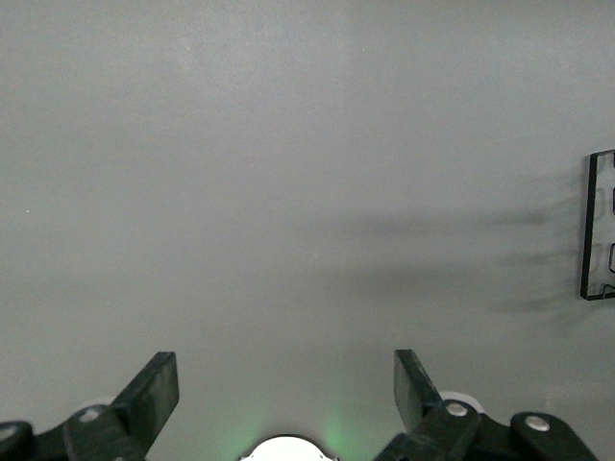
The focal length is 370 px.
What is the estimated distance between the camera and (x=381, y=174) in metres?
0.53

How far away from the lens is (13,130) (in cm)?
51.7

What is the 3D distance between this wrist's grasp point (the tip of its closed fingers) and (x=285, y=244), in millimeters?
401

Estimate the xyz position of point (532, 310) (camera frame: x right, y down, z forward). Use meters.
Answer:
(0.354, 0.121, 0.588)

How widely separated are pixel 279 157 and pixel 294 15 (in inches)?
7.13

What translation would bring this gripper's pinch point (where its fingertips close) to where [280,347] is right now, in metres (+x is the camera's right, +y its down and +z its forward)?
(-0.040, 0.123, 0.449)

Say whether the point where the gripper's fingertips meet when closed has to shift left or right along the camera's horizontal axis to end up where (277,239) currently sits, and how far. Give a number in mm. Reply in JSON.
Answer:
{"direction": "left", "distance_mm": 39}

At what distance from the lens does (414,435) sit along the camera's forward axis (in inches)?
3.47

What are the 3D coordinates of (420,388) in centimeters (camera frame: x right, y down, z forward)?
(3.5, 4.9, 11.8)

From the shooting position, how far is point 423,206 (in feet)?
1.78

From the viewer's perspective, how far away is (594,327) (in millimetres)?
595

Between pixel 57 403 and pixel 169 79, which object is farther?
pixel 57 403

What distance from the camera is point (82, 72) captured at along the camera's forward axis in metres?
0.49

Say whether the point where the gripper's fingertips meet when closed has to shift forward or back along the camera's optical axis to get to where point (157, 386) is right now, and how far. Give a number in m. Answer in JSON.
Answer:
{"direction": "back", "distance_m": 0.034}

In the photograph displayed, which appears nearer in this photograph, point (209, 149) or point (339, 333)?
point (209, 149)

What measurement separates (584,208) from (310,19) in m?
0.47

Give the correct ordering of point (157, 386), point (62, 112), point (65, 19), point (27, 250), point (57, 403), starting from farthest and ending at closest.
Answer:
point (57, 403) > point (27, 250) > point (62, 112) > point (65, 19) > point (157, 386)

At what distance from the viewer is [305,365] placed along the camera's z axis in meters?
0.62

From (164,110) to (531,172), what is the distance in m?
0.52

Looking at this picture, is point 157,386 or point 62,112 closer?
point 157,386

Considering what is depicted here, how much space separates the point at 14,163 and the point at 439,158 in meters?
0.61

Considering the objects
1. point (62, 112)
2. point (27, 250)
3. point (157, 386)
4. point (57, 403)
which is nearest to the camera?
point (157, 386)

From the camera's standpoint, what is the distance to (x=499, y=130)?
0.51m

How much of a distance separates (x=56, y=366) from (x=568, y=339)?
2.808ft

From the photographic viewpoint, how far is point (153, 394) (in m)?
0.13

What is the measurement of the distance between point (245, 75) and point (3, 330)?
0.57 meters

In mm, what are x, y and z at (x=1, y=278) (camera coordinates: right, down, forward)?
(-487, 68, 582)
